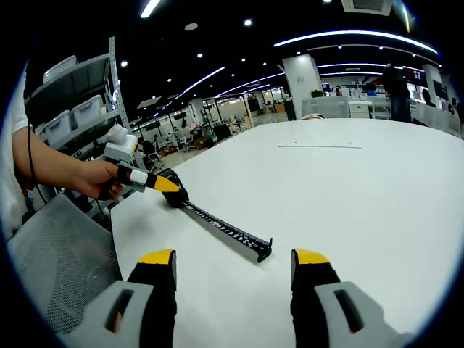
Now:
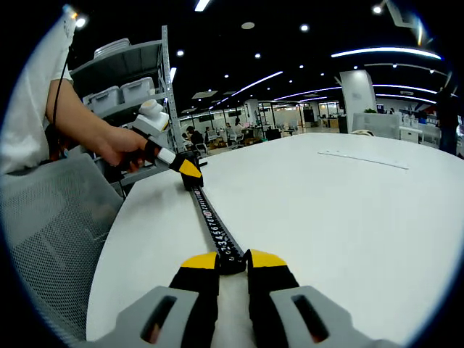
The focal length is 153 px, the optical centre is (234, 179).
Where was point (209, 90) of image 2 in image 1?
[153, 97]
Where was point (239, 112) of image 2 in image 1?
[184, 114]
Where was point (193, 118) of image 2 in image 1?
[141, 128]
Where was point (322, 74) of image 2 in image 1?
[264, 63]
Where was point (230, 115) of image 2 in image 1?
[175, 118]
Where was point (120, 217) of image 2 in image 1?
[120, 250]
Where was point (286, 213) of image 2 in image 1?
[276, 206]
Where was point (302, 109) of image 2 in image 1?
[246, 99]
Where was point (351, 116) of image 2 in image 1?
[298, 101]
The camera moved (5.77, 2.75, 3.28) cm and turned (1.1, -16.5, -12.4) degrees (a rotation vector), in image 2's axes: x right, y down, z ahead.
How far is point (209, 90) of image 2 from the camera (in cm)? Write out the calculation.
In image 1: (153, 97)
Lens distortion: too large to triangulate
Estimated depth: about 505.6 cm
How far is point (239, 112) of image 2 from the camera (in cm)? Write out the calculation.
In image 1: (184, 114)
Lens distortion: too large to triangulate
Estimated depth: about 570.9 cm
